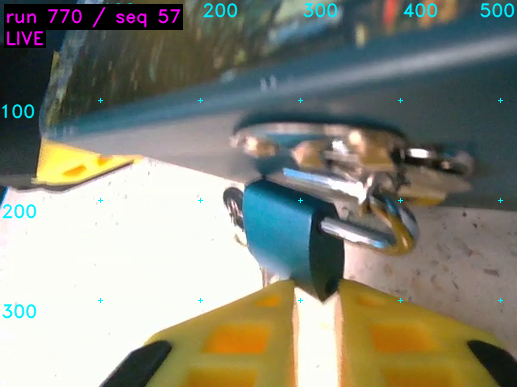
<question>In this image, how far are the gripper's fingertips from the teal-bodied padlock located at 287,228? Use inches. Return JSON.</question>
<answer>{"result_in": 0.9}</answer>
